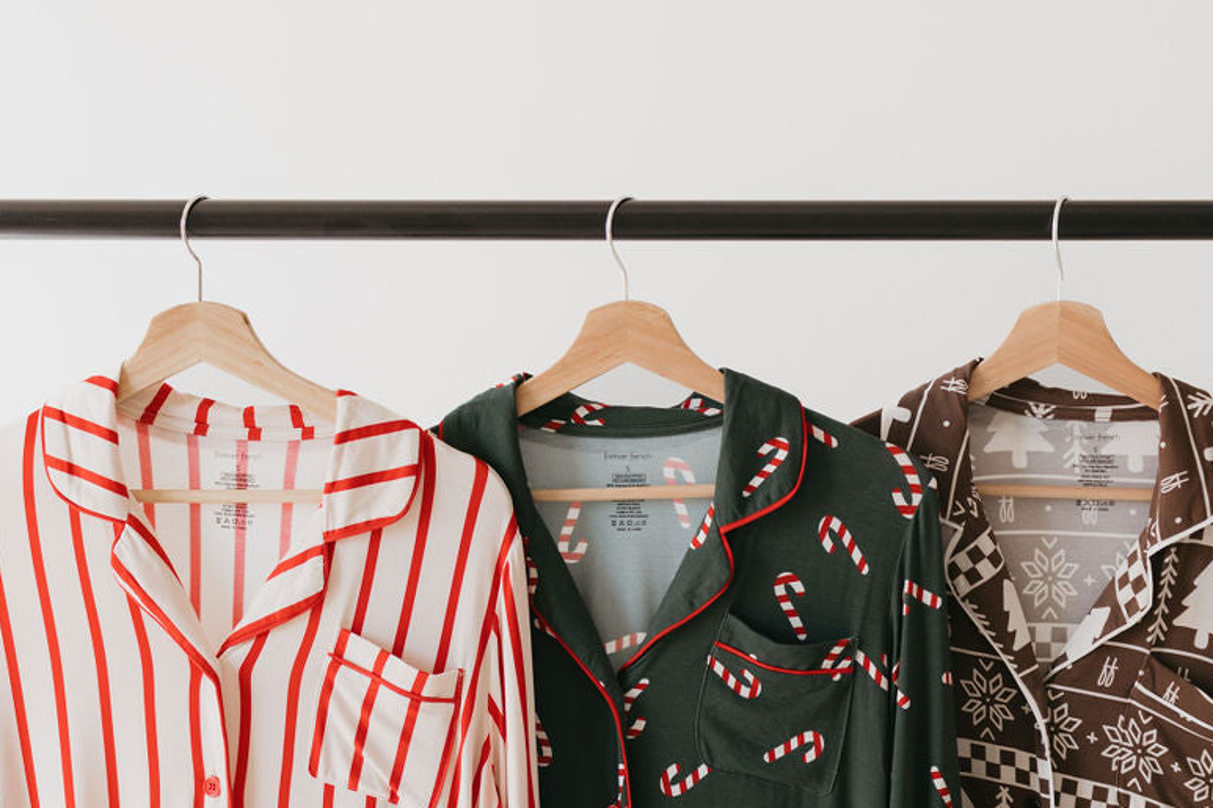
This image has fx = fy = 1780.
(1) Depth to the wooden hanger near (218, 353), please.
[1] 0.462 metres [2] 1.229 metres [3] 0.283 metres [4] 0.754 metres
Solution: [2] 1.229 metres
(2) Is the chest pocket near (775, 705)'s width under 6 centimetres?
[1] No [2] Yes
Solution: [1] No
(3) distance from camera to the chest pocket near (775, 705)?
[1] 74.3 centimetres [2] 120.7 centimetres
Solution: [2] 120.7 centimetres
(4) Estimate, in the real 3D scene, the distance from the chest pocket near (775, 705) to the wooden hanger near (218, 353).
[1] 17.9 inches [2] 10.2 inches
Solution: [1] 17.9 inches
